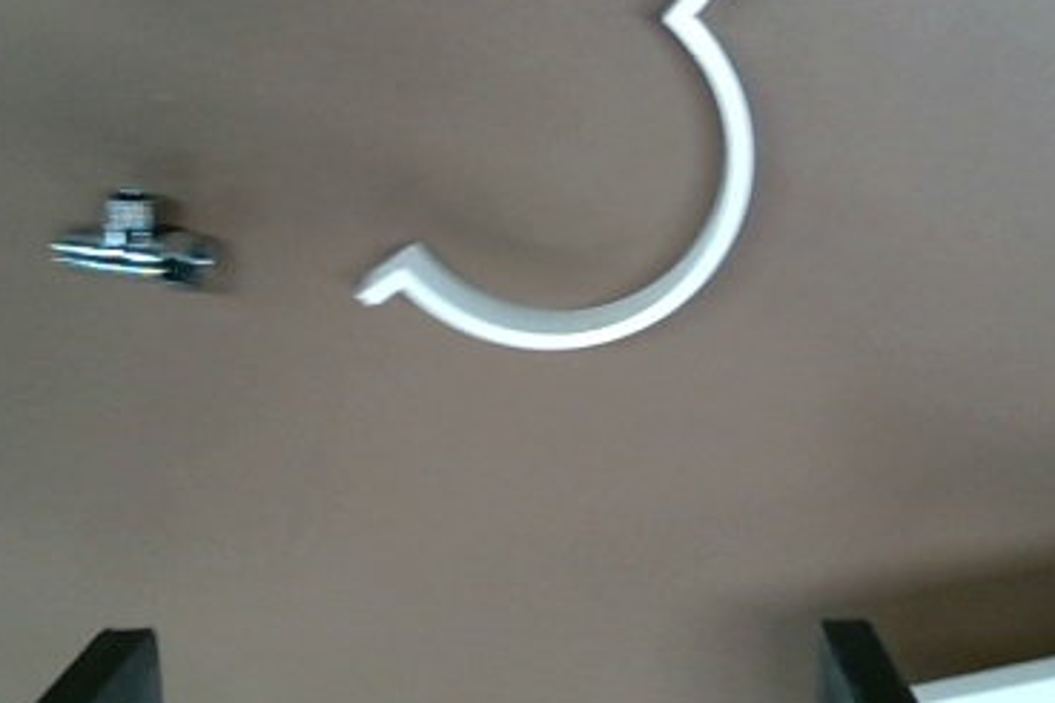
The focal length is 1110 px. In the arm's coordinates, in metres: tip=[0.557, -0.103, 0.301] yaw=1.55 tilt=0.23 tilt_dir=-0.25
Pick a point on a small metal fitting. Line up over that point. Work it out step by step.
Small metal fitting: at (133, 245)
Spot straight below the gripper: (576, 150)
Error right in the picture ≈ -0.186 m
Error up in the picture ≈ -0.035 m
Picture right, in the arm's axes = (cos(yaw), sin(yaw)) = (cos(1.55), sin(1.55)) = (0.021, 1.000)
Picture up, in the arm's axes = (-sin(yaw), cos(yaw)) = (-1.000, 0.021)
Move = error right · picture right + error up · picture up = -0.186 · (0.021, 1.000) + (-0.035) · (-1.000, 0.021) = (0.031, -0.187) m
New position = tip + move = (0.557, -0.103) + (0.031, -0.187) = (0.588, -0.290) m
Length of the move = √(0.031² + (-0.187)²) = 0.190 m
Lined up before the move (within 0.02 m)? 0.190 ≥ 0.02, so no
